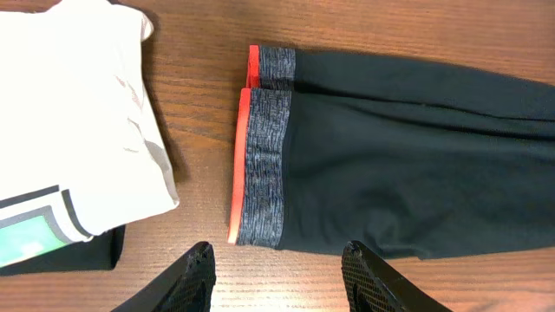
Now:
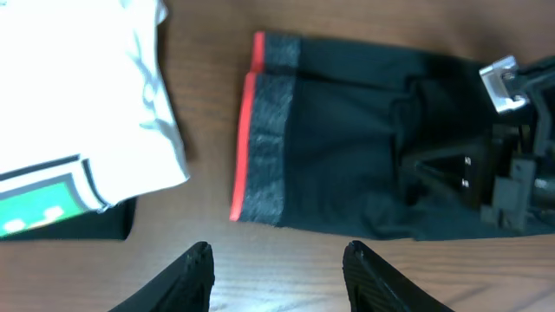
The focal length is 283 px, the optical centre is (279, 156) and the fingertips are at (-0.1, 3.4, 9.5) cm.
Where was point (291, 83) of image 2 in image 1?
[289, 97]
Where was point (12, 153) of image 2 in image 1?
out of view
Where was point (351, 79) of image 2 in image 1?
[351, 90]
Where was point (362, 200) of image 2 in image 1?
[365, 218]
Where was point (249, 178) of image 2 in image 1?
[246, 199]
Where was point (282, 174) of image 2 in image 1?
[281, 193]
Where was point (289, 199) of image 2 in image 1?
[288, 220]
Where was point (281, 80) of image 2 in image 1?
[278, 94]
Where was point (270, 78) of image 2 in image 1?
[267, 93]
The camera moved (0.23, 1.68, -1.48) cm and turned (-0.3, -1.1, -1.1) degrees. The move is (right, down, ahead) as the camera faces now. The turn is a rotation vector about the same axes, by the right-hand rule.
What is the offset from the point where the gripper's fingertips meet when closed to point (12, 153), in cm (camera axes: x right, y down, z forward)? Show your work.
In image 1: out of view, so can't triangulate
Depth ≈ 20.4 cm
Right of the camera ≈ -19.6 cm
Down from the camera ≈ -0.2 cm
From the fingertips = (right, down, depth) - fingertips = (-19.6, -0.2, 20.4) - (-0.1, 3.4, 9.5) = (-19.5, -3.6, 10.9) cm
Would closing now pinch that exact spot? no
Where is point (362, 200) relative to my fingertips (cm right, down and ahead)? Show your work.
In image 1: (365, 218)
Lens distortion: small
Corrected for the turn = (365, 218) rotated by (0.3, 1.1, 1.1) degrees = (370, 219)
Shift in y = 219 - 200 = 19 px
Pixels from centre = 219 - 156 = 63 px
Depth = (focal length × move down - pixels from centre × move ahead) / shift = (283 × 1.68 - 63 × (-1.48)) / 19 = (475.44 - (-93.24)) / 19 = 568.68 / 19 = 29.9 cm
Right of the camera = (x - centre x) × depth / focal length = (362 - 279) × 29.9 / 283 = 8.8 cm
Down from the camera = (y - centre y) × depth / focal length = (200 - 156) × 29.9 / 283 = 4.6 cm
From the fingertips = (right, down, depth) - fingertips = (8.8, 4.6, 29.9) - (-0.1, 3.4, 9.5) = (8.9, 1.2, 20.4) cm
Would closing now pinch that exact spot? no
